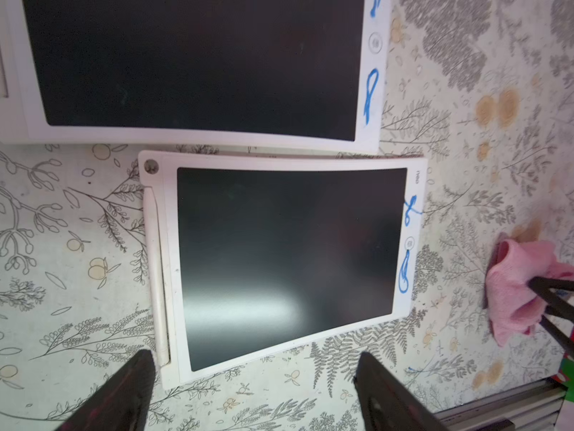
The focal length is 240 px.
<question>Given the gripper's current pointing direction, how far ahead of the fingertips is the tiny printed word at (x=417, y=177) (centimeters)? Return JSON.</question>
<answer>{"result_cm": 16.2}</answer>
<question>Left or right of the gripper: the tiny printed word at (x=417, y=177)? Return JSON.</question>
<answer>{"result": "right"}</answer>
